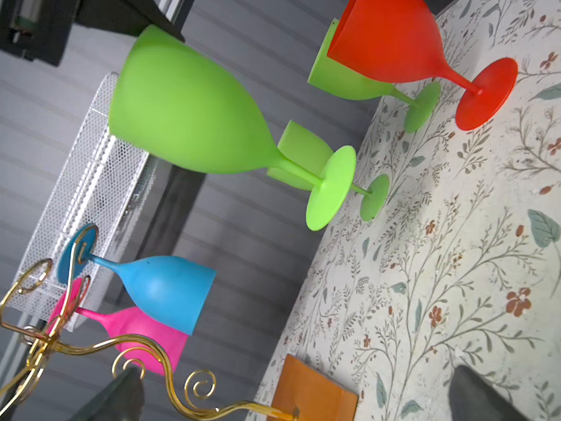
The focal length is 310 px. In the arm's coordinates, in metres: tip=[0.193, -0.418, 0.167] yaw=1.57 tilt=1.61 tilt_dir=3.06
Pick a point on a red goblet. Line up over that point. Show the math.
Red goblet: at (386, 42)
Where the gripper would land: below the picture
Offset right in the picture ≈ 0.130 m
Offset up in the picture ≈ 0.240 m
Picture right, in the arm's axes = (cos(yaw), sin(yaw)) = (cos(1.57), sin(1.57)) = (0.001, 1.000)
Picture up, in the arm's axes = (-sin(yaw), cos(yaw)) = (-1.000, 0.001)
Move = offset right × picture right + offset up × picture up = 0.130 × (0.001, 1.000) + 0.240 × (-1.000, 0.001) = (-0.240, 0.130) m
Goal = tip + move = (0.193, -0.418) + (-0.240, 0.130) = (-0.047, -0.288) m
Length of the move = √((-0.240)² + 0.130²) = 0.273 m
Lined up before the move (within 0.02 m)? 0.273 ≥ 0.02, so no
